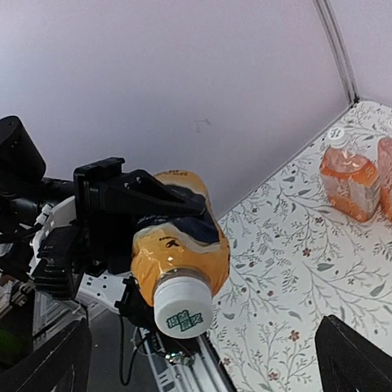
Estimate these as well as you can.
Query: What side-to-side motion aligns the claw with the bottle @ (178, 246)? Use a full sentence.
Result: Seen from the wrist camera, the bottle @ (178, 246) is offset from the fingertips by 1.3 cm left.
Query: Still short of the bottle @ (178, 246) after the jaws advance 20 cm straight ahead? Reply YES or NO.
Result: NO
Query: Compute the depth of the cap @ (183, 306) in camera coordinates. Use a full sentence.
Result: The distance from the camera to the cap @ (183, 306) comes out to 12.4 cm.
